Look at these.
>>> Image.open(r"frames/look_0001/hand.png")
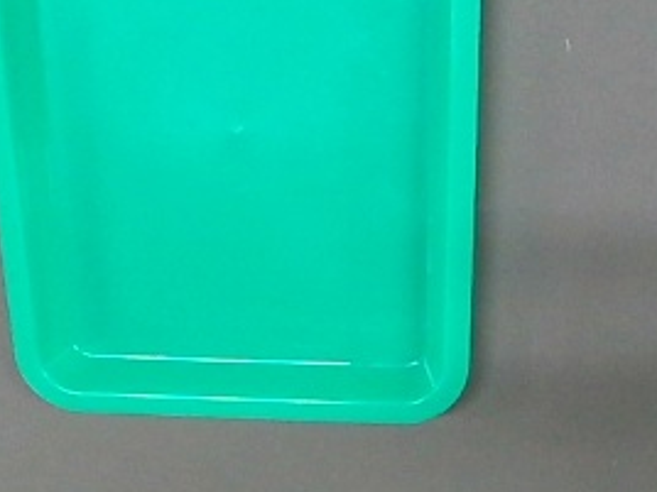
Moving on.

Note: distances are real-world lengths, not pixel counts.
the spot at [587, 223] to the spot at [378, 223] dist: 116 millimetres.
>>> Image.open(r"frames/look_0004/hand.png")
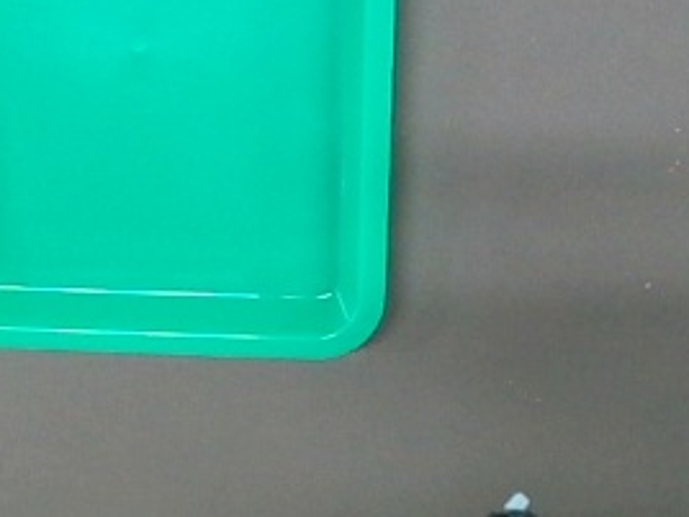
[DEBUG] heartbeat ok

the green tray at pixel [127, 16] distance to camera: 506 millimetres.
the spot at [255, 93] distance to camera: 519 millimetres.
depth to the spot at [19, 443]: 602 millimetres.
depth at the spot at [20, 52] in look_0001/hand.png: 522 millimetres.
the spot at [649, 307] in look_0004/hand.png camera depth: 560 millimetres.
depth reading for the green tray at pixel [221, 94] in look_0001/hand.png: 528 millimetres.
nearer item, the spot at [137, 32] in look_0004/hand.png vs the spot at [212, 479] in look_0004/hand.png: The spot at [137, 32] in look_0004/hand.png.
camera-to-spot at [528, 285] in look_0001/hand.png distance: 537 millimetres.
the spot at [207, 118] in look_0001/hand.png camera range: 533 millimetres.
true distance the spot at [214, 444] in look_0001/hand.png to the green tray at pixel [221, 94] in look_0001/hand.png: 217 millimetres.
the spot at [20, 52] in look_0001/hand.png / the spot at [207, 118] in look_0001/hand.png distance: 106 millimetres.
